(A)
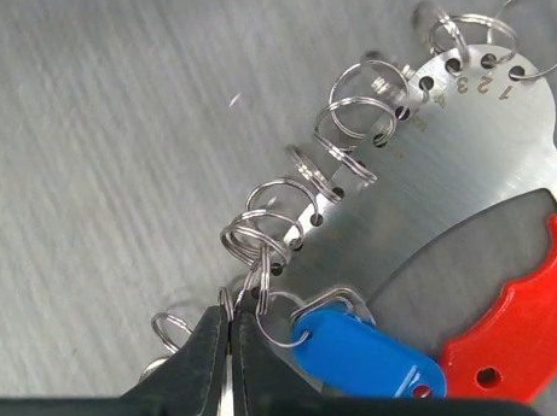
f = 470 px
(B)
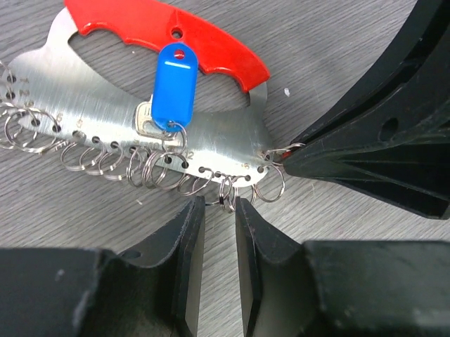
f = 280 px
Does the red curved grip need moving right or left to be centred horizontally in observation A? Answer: Left.
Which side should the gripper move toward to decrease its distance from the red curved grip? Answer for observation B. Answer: Left.
